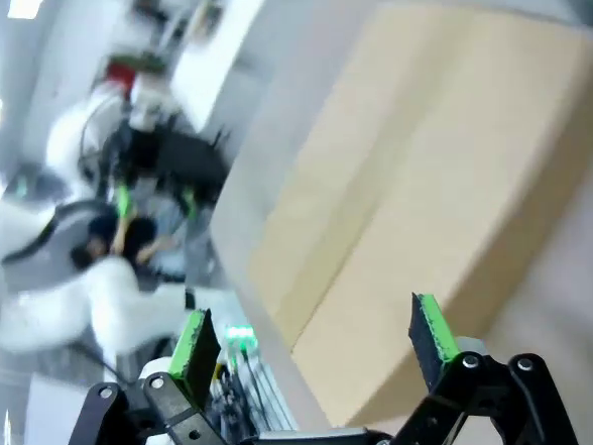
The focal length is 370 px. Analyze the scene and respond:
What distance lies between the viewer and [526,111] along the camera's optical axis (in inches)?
7.53

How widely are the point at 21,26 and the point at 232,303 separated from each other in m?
3.679

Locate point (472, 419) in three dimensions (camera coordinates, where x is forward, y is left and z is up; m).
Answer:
(0.274, -0.161, -0.179)

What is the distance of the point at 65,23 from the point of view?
348.8 cm

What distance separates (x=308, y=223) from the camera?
0.366 metres

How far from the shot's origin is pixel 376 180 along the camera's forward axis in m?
0.298

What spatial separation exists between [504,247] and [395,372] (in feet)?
0.392

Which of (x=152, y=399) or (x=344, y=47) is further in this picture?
(x=344, y=47)

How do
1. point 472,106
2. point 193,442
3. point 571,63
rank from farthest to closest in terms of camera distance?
1. point 472,106
2. point 571,63
3. point 193,442

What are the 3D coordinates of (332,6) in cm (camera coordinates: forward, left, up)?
(62.2, -6.9, 41.6)

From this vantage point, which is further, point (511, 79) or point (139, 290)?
point (139, 290)

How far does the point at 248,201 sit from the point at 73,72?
4.644m

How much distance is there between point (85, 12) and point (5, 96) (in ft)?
5.221

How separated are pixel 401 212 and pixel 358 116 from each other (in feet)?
0.376

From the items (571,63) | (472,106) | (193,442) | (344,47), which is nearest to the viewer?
(193,442)

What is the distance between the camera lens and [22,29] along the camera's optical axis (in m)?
2.535

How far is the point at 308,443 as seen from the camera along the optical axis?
3.17 inches

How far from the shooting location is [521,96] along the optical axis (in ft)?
0.639

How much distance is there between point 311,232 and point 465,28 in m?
0.233

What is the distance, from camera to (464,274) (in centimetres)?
21.9

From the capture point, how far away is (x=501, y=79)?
0.688 feet

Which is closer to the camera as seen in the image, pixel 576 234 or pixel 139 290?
pixel 576 234

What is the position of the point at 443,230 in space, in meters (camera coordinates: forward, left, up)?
(0.236, -0.100, -0.005)
